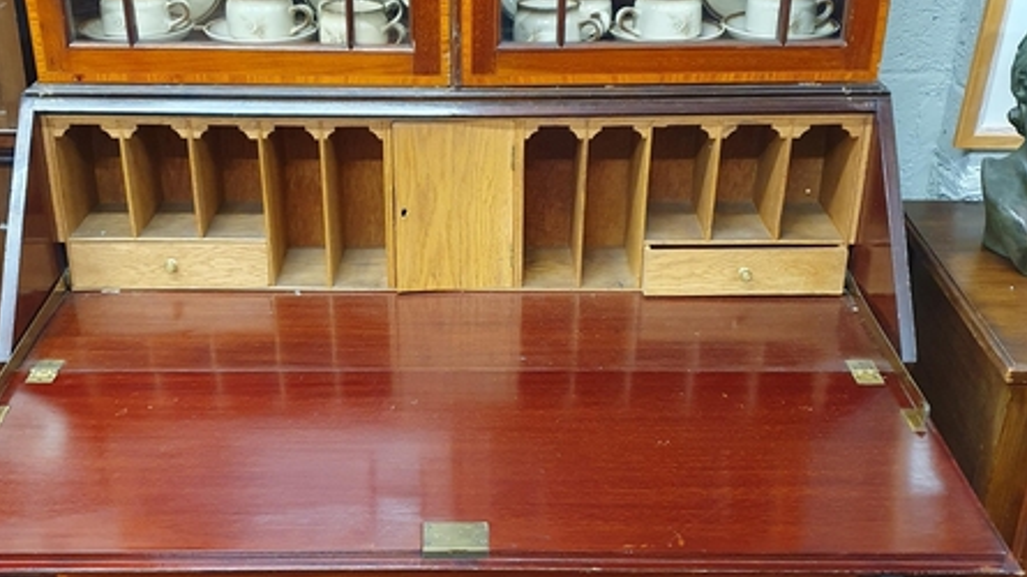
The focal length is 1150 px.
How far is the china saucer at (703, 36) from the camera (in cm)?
160.4
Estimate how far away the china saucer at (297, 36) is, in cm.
161.1
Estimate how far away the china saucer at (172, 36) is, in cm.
159.8
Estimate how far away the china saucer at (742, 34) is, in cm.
158.6
